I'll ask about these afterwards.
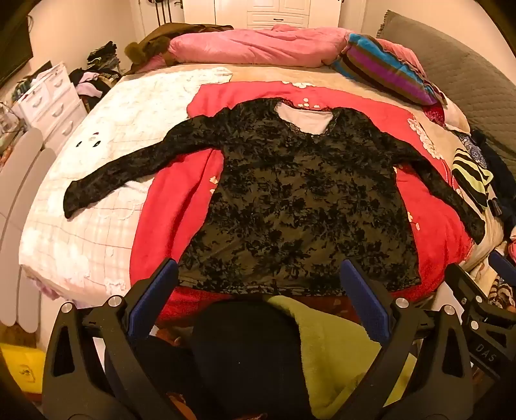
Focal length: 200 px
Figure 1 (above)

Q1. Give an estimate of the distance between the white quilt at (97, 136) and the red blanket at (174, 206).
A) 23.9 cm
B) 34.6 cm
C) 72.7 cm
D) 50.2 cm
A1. D

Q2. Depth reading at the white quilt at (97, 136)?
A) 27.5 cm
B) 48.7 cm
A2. B

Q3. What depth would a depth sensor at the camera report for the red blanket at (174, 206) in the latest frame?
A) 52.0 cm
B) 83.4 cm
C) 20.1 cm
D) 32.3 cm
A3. D

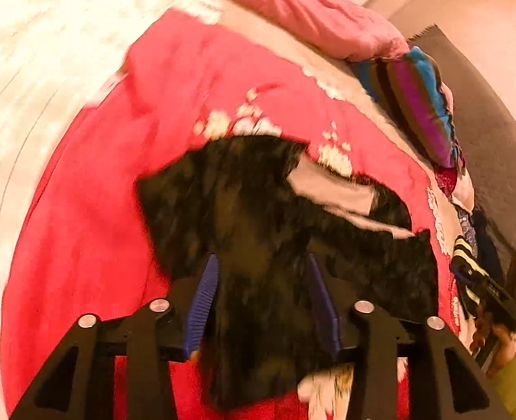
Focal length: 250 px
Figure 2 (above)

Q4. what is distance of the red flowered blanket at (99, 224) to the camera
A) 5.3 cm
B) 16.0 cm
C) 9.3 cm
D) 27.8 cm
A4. B

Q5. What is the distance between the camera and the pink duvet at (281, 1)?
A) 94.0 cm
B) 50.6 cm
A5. B

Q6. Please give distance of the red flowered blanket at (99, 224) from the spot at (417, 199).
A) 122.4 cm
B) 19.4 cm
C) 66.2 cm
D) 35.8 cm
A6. C

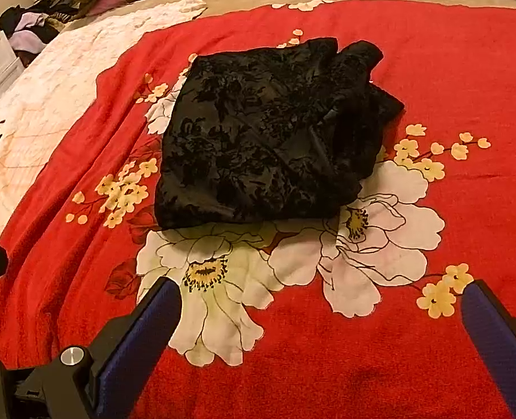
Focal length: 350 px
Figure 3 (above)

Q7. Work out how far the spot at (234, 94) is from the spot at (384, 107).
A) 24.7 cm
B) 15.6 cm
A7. B

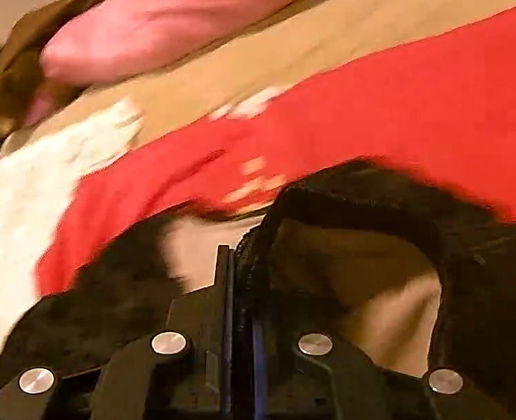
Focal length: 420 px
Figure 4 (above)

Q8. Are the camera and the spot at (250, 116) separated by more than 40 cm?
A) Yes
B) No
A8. A

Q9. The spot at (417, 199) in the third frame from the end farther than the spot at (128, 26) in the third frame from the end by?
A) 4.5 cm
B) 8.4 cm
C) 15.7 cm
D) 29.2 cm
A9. D

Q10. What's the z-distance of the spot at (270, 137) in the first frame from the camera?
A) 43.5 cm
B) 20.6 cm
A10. A

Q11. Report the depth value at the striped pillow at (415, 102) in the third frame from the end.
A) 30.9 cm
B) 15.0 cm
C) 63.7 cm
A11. C

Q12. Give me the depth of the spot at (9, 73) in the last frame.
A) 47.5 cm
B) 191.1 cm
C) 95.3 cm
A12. C

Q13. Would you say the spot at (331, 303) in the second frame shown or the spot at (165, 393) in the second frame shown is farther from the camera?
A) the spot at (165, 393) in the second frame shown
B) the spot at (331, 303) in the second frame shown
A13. B

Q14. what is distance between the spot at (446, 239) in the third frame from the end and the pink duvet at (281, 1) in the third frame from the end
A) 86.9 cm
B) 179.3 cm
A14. A

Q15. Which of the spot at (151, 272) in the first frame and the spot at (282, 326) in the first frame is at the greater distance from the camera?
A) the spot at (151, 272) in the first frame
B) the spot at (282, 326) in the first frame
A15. A

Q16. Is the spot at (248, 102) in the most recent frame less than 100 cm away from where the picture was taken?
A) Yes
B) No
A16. A

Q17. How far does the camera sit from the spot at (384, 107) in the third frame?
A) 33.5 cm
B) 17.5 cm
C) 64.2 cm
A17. A

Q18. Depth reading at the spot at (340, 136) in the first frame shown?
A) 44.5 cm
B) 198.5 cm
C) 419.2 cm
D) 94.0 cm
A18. A

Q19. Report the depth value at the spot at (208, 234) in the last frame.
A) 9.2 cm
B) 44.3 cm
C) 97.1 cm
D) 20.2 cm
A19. B

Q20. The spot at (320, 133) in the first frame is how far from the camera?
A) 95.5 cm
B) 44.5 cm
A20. B

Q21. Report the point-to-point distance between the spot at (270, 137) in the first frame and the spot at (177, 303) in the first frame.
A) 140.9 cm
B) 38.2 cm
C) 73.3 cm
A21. B

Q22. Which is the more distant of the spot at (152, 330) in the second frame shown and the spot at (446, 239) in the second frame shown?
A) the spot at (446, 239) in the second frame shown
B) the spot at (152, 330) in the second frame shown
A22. A

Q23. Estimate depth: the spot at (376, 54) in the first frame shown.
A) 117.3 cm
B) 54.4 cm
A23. B

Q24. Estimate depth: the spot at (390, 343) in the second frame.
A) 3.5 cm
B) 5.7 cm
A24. B

